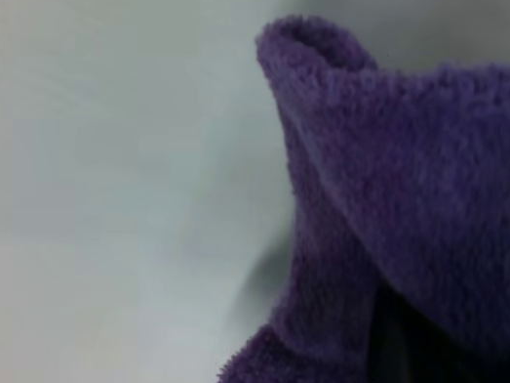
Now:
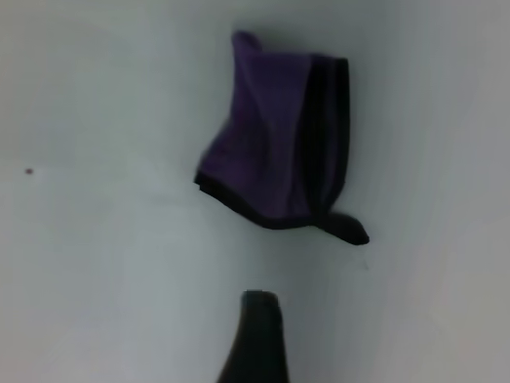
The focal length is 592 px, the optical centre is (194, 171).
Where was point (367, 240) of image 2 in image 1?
out of view
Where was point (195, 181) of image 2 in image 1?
out of view
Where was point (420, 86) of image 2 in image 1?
out of view
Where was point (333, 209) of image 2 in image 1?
out of view
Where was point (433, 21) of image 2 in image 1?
out of view
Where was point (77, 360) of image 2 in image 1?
out of view
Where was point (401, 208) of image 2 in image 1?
out of view
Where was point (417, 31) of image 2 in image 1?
out of view
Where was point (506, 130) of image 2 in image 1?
out of view
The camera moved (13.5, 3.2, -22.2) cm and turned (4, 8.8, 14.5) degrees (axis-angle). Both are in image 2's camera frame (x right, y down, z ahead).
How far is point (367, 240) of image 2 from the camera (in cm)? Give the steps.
Same point in image 1: out of view, so can't triangulate
Estimated depth ~ 40.9 cm
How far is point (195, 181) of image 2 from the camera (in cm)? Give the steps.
Same point in image 1: out of view, so can't triangulate
Estimated depth ~ 39.9 cm
